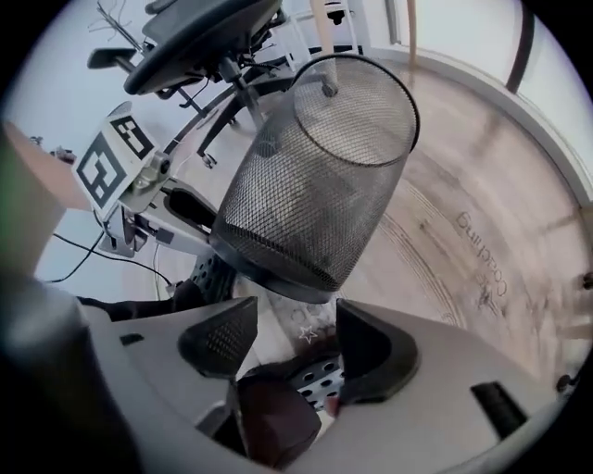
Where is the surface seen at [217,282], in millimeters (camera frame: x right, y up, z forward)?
(-174, -106, 273)

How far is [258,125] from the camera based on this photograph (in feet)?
1.185

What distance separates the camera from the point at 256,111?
1.211ft

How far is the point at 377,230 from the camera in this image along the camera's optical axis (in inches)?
9.83

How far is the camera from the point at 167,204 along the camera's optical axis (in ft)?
0.425

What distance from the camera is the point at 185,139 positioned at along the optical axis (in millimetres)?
1110

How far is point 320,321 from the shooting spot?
0.779 ft

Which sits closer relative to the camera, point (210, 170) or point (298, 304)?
point (298, 304)

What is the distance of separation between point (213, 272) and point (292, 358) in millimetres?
246

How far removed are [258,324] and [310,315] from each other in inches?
4.90

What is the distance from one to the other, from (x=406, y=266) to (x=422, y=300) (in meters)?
0.069

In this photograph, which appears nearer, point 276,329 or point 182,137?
point 276,329

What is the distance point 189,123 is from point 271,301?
2.042m

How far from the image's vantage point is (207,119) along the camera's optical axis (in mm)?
987

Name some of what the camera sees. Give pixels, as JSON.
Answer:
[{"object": "wastebasket", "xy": [315, 184]}]

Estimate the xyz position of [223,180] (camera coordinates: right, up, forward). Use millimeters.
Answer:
(-286, 207, 492)

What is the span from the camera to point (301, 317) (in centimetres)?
25.2

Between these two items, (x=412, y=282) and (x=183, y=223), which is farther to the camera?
(x=412, y=282)
